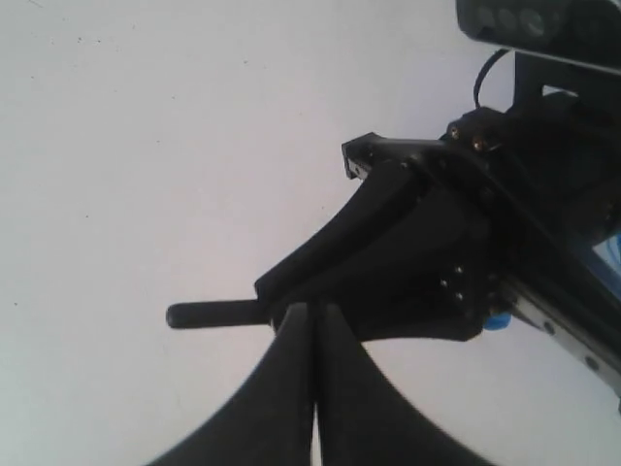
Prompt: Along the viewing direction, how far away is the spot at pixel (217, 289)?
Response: 34.8 centimetres

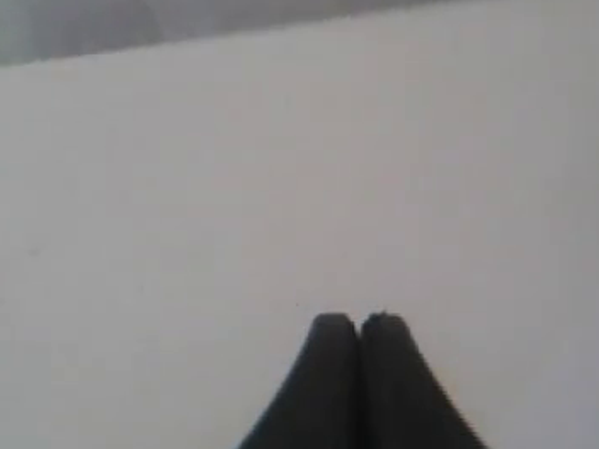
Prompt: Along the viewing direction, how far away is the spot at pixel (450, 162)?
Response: 42.2 centimetres

